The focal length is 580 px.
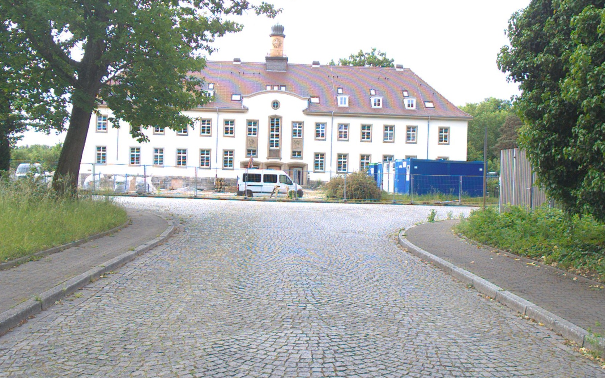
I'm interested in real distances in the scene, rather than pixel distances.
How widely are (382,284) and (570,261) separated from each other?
3.74 metres

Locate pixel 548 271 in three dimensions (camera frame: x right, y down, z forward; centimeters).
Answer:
(423, 136, 1011)

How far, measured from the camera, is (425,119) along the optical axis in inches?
2993

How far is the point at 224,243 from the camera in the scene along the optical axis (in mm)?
13881

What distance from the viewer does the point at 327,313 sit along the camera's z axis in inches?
265

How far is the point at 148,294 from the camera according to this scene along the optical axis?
7.78 metres

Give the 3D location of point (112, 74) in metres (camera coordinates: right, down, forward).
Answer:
(-6.93, -3.98, 21.13)

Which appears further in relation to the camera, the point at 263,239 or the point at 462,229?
the point at 462,229

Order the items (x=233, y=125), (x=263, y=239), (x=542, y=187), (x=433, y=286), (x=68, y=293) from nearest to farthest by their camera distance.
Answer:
(x=68, y=293)
(x=433, y=286)
(x=542, y=187)
(x=263, y=239)
(x=233, y=125)

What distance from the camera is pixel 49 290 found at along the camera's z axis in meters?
7.51

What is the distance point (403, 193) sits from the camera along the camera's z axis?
44.2 m

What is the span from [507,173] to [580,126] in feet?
42.7

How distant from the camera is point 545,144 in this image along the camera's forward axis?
10.6 metres

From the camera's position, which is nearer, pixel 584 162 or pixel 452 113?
pixel 584 162

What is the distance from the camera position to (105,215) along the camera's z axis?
1650cm

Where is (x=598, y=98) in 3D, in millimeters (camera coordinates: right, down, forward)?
(4239, -1235, 8397)

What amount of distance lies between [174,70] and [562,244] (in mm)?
12215

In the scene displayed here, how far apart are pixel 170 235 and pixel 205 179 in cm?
5979

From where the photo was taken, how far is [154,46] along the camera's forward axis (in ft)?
58.2

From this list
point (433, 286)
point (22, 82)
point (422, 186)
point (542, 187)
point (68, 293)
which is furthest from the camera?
point (422, 186)

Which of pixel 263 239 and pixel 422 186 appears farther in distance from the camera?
pixel 422 186

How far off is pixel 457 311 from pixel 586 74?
4055mm

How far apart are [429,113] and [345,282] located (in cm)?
6946
